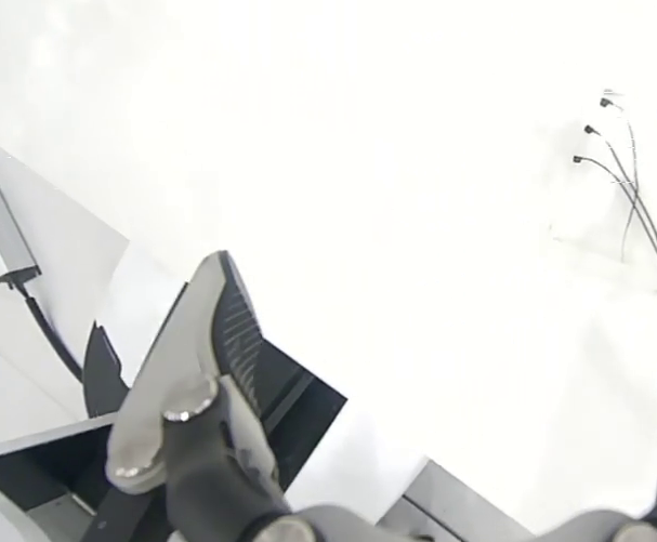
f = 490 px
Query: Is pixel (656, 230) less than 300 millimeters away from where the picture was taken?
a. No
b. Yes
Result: b.
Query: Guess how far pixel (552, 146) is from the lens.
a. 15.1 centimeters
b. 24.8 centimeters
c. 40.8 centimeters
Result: b.
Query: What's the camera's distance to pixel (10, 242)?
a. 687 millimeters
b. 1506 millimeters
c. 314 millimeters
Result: b.
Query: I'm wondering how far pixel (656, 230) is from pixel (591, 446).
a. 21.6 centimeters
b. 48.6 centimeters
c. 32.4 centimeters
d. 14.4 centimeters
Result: d.
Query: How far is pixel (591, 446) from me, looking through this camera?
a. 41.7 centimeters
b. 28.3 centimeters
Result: b.
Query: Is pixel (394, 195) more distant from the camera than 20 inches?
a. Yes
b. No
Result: b.
